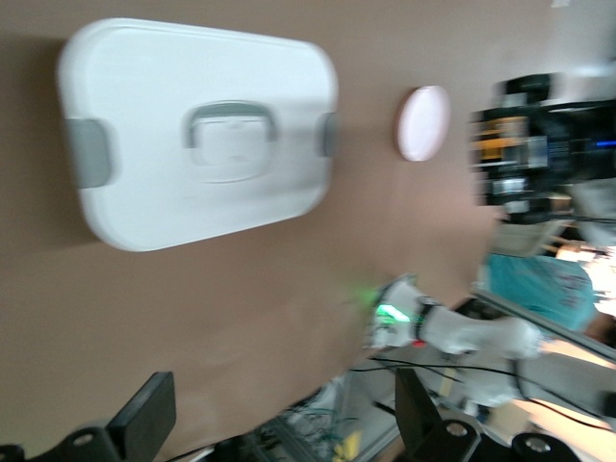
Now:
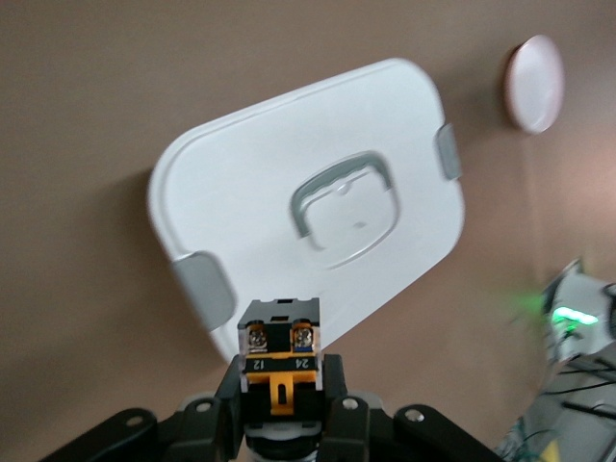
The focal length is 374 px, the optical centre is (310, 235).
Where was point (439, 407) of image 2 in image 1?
[264, 351]
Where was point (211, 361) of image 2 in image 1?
[70, 237]
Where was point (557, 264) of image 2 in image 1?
[395, 270]
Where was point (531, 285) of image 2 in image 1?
[370, 280]
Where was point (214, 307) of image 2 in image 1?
[91, 170]
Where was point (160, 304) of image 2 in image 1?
[36, 166]
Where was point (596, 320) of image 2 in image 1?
[408, 320]
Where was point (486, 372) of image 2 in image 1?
[312, 336]
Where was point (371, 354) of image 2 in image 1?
[219, 285]
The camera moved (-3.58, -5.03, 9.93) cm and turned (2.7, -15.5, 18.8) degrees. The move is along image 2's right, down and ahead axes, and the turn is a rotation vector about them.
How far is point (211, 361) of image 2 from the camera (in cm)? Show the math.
Match in image 1: (70, 237)
Lens distortion: small
Corrected for the turn = (70, 237) rotated by (-2.7, 15.5, -18.8) degrees = (206, 307)
Parallax in y = 307 − 361 = -54 px
Pixels from centre = 307 − 235 = 72 px
Depth = (focal length × move down − pixels from centre × move ahead) / parallax = (374 × (-5.03) − 72 × 9.93) / (-54) = (-1881.22 − 714.96) / (-54) = -2596.18 / (-54) = 48.1 cm
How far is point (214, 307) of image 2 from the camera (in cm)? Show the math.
Match in image 1: (91, 170)
Lens distortion: small
Corrected for the turn = (91, 170) rotated by (-2.7, 15.5, -18.8) degrees = (205, 244)
Parallax in y = 244 − 307 = -63 px
Pixels from centre = 244 − 235 = 9 px
Depth = (focal length × move down − pixels from centre × move ahead) / parallax = (374 × (-5.03) − 9 × 9.93) / (-63) = (-1881.22 − 89.37) / (-63) = -1970.59 / (-63) = 31.3 cm
